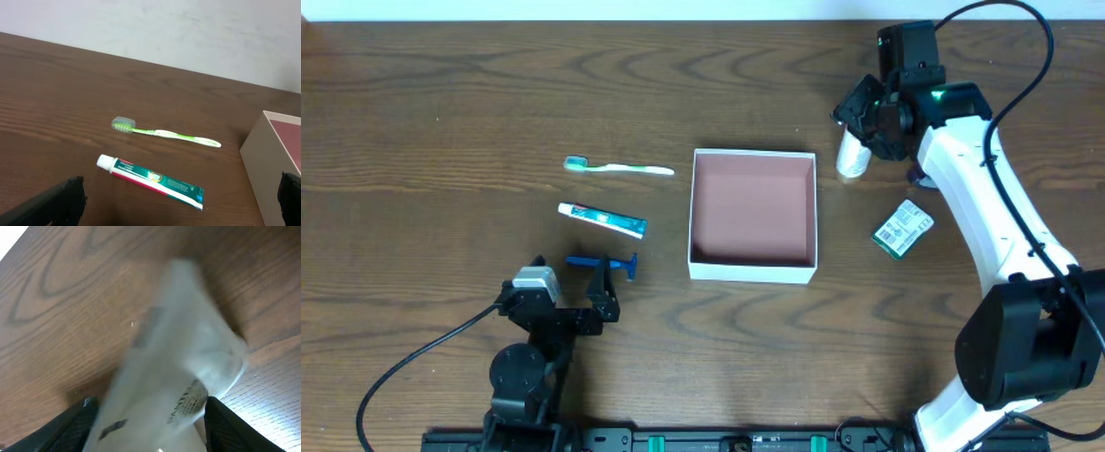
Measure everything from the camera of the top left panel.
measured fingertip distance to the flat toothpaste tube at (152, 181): 17.3 cm
